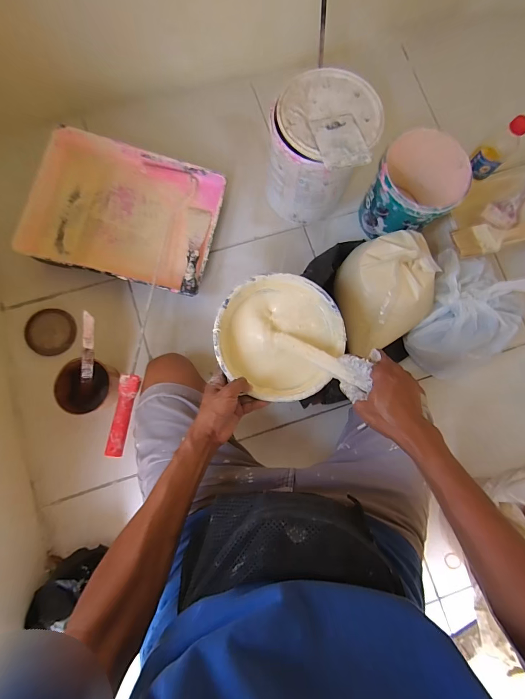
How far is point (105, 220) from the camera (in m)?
0.646
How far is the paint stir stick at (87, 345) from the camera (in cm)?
57.9
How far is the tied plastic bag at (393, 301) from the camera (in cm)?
62.4
